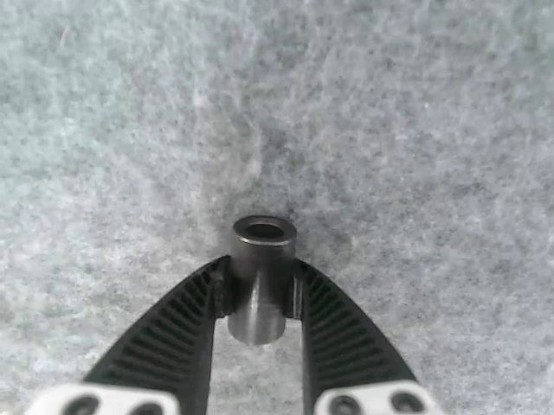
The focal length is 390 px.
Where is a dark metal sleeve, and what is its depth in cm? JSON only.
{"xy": [264, 239], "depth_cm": 10.5}
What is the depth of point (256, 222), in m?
0.116
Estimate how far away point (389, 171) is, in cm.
11.5
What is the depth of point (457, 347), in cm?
13.9
